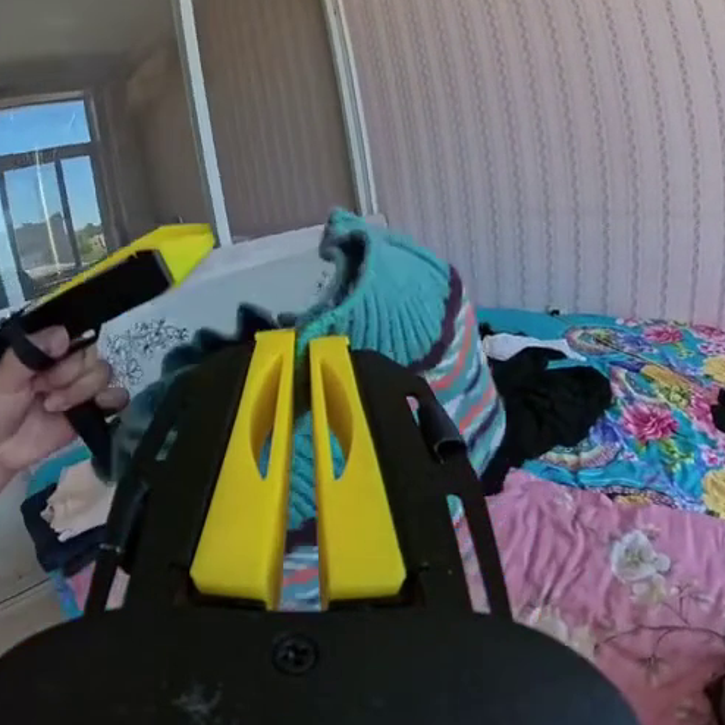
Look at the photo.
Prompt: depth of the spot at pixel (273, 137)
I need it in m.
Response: 2.05

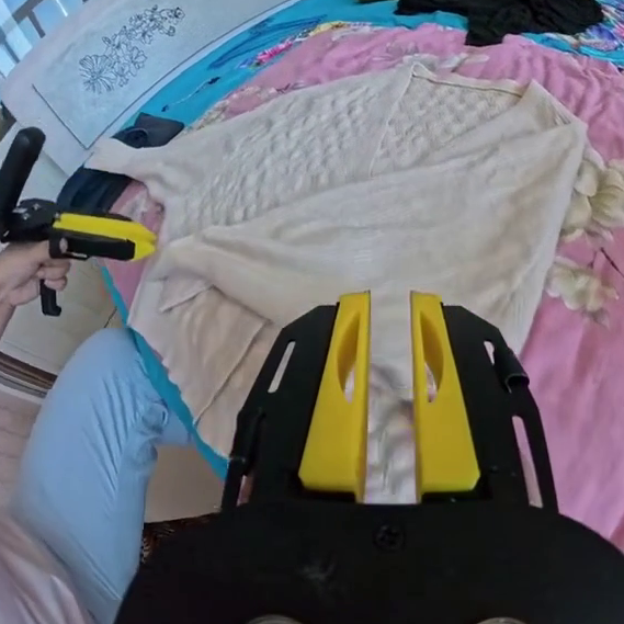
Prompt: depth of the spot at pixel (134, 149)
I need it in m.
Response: 0.72

